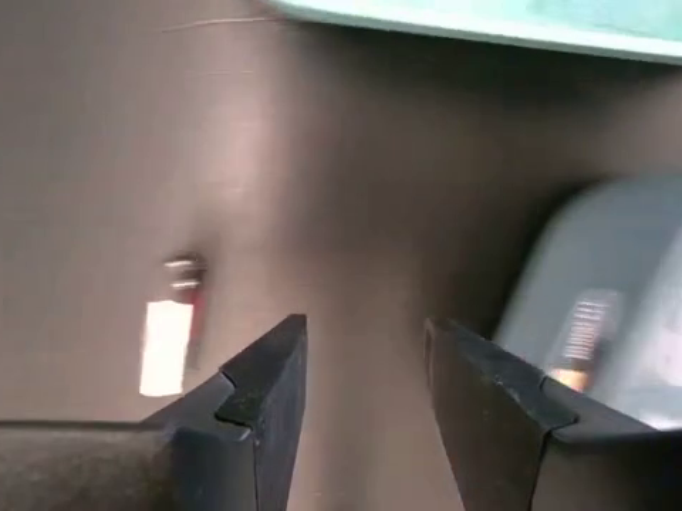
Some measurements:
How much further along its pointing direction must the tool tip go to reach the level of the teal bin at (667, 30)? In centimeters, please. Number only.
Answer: 7.1
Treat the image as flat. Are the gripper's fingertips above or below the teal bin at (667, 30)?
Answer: below
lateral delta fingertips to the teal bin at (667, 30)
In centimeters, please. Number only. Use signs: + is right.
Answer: +10.2
